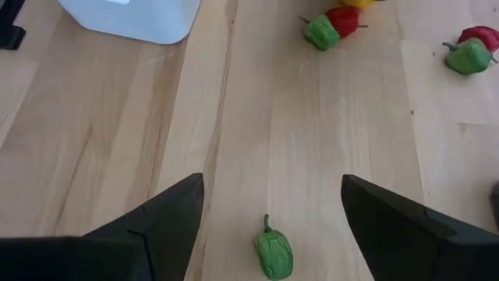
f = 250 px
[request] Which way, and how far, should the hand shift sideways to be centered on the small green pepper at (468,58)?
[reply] 0.214 meters to the right, more or less.
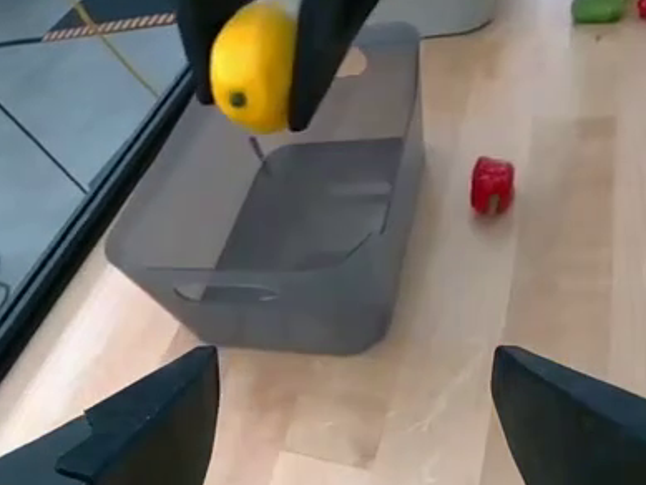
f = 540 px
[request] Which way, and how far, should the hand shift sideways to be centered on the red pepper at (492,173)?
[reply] 0.092 meters to the right, more or less.
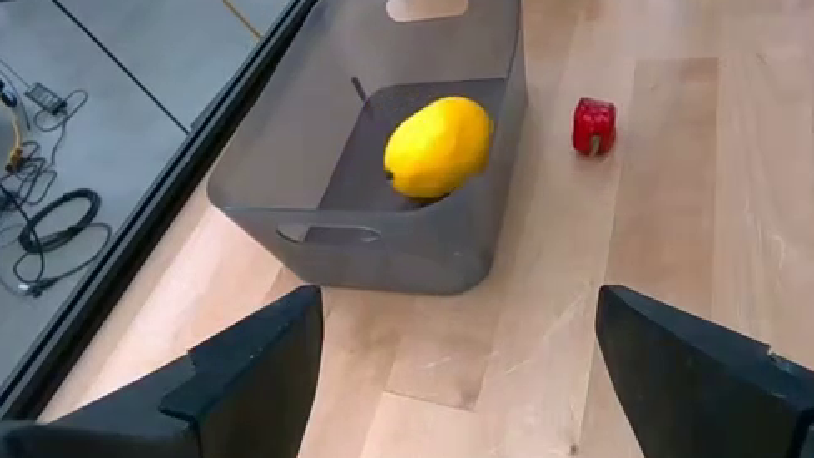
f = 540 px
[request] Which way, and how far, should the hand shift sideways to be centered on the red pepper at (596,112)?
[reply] 0.092 meters to the right, more or less.
